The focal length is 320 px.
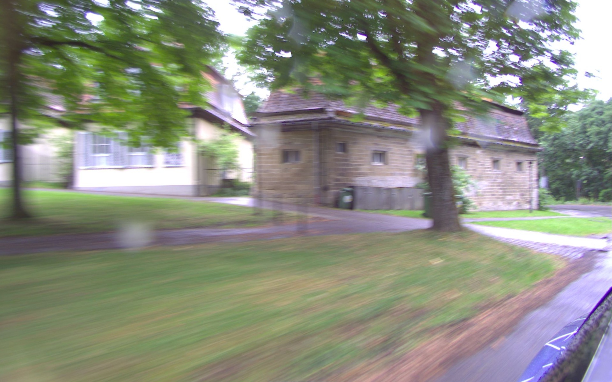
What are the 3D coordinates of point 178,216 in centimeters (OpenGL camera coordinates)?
(-361, -82, -924)

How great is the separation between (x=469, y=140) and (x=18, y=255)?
21436 mm

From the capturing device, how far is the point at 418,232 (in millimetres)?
7703

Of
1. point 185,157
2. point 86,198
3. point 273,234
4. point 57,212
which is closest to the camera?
point 273,234

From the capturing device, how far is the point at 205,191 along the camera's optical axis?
640 inches

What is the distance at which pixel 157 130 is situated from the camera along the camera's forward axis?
1055cm

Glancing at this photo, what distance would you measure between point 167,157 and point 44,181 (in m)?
7.57

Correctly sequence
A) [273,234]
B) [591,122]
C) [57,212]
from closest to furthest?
1. [273,234]
2. [57,212]
3. [591,122]

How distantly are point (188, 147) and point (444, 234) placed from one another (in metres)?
13.1

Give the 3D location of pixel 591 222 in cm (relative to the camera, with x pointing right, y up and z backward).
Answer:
(1441, -167, -1577)

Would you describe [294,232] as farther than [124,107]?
No

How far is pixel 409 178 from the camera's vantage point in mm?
17050

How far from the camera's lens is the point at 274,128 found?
15.1 meters

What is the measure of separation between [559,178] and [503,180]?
41.1 meters

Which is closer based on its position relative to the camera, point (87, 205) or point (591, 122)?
point (87, 205)

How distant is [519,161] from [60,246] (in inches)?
1084

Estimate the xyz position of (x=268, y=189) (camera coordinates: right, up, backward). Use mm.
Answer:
(-1590, -112, -15151)

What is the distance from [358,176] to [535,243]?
307 inches

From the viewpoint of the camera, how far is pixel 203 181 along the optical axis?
53.3ft

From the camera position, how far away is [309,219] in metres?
10.3

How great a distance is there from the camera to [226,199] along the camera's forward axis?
13495 mm

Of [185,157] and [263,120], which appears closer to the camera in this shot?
[263,120]

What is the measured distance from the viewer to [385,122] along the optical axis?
1586 cm
